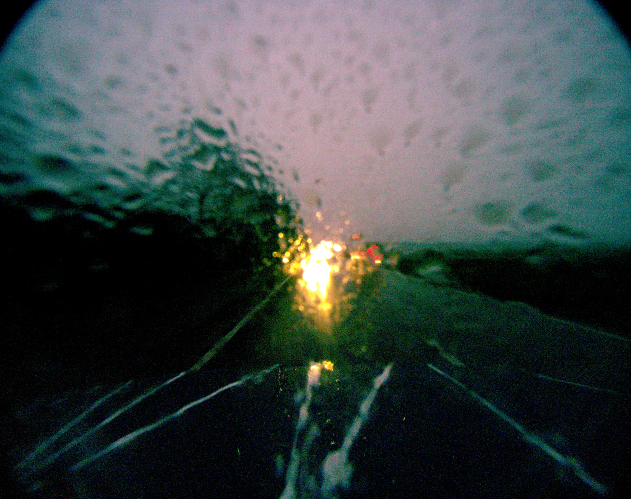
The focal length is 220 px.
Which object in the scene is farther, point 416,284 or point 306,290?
point 416,284

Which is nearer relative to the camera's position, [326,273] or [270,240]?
[326,273]

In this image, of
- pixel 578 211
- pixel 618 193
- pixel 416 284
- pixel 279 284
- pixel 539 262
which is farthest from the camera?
pixel 539 262

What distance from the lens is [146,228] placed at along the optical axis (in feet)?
26.8

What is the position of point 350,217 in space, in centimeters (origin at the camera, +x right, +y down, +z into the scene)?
(38, -39, 250)

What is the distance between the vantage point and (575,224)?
170 centimetres

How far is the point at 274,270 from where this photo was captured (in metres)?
22.1

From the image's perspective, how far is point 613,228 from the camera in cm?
154

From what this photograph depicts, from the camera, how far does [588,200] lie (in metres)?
1.70

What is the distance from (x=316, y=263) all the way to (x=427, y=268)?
13.7 metres

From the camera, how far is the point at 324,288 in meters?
9.33

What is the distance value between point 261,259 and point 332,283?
2267 cm

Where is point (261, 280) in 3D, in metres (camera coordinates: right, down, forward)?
(-3.65, 1.86, 14.53)

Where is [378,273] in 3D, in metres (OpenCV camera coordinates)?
(3.94, 1.34, 14.19)

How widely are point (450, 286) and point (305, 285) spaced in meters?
6.92

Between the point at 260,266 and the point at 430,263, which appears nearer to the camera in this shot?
the point at 260,266

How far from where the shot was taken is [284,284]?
11084mm

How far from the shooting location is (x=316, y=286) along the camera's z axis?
10068mm

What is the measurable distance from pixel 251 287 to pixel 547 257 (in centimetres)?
5653

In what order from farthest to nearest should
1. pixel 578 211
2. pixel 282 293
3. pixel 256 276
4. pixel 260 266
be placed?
pixel 260 266, pixel 256 276, pixel 282 293, pixel 578 211

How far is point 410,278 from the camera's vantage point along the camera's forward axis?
12661 millimetres

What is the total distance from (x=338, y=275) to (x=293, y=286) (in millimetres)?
4175

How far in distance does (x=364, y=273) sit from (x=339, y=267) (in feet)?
18.5
